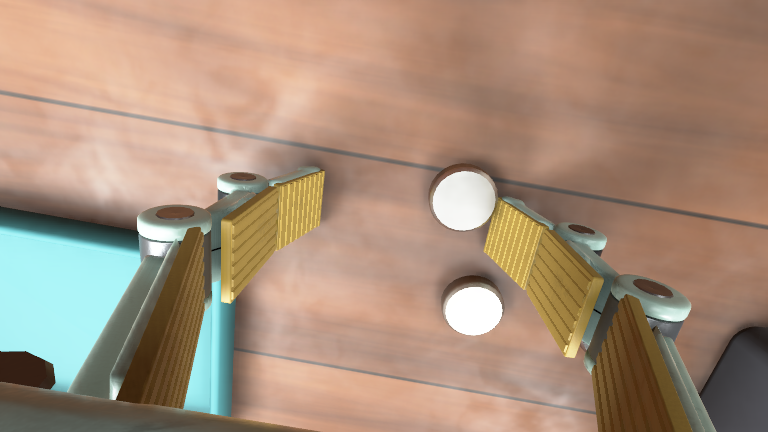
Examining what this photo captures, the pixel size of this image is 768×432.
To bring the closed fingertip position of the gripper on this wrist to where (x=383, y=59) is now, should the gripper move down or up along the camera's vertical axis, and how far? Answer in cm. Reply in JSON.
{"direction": "up", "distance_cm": 7.8}

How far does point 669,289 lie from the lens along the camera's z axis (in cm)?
12.2

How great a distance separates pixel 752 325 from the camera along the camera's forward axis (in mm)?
224

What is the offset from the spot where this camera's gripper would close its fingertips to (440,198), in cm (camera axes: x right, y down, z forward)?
(1.8, -1.1, 0.0)

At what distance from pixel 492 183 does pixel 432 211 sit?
3.4 centimetres

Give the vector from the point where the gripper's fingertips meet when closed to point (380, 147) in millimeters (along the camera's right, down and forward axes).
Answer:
(-13, -38, 3)

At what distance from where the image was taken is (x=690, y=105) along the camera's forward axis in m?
0.187

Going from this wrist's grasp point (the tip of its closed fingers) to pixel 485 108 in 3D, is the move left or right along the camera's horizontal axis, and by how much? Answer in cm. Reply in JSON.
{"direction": "right", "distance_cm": 3.9}

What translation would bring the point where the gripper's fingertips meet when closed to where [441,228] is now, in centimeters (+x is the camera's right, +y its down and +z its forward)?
(2.1, 0.5, 1.6)

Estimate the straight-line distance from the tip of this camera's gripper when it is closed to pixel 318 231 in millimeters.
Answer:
54

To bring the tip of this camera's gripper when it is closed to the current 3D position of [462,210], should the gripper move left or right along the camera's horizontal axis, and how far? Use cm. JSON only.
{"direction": "right", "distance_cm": 3.0}

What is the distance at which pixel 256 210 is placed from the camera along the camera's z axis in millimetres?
145

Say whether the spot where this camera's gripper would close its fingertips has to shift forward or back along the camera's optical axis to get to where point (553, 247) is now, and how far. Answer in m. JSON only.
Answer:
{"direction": "back", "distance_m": 0.045}

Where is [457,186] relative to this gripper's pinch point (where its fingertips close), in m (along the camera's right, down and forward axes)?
(0.026, -0.017, -0.002)

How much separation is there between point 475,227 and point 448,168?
0.112 ft

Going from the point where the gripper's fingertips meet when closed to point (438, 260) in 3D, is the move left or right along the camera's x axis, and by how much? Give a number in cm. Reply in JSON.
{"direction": "right", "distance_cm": 2.0}

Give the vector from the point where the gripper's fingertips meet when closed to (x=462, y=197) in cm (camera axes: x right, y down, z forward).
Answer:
(2.9, -1.1, -0.1)

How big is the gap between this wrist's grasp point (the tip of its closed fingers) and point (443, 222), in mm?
21

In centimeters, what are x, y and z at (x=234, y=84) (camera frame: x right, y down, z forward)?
(-7.6, -6.7, 19.7)

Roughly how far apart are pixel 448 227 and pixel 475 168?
34mm
